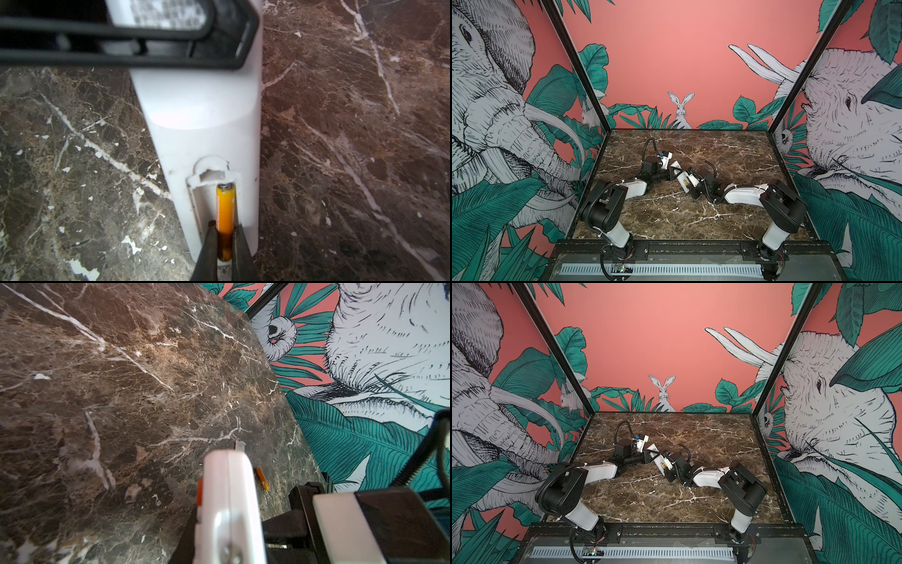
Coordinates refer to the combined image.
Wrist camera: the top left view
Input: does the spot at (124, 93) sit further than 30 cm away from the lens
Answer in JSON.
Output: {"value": false}
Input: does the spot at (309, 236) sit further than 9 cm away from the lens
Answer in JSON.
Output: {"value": true}
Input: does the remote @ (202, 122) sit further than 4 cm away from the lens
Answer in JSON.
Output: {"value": true}
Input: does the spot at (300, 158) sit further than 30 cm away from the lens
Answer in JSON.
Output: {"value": false}
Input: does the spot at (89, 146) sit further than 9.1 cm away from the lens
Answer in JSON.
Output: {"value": true}
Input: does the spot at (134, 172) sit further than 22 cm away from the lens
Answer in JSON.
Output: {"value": false}
